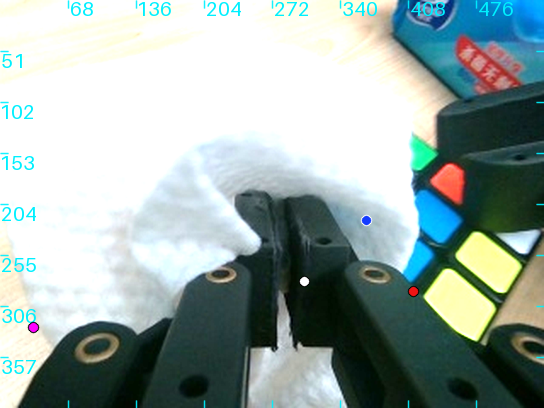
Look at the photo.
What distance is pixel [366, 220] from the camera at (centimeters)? Approx. 9.1 centimetres
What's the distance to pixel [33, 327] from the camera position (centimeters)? Approx. 11.7 centimetres
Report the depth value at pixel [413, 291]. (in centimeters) Approx. 6.6 centimetres
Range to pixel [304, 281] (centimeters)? Approx. 7.6 centimetres
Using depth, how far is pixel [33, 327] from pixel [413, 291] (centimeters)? Approx. 11.9 centimetres
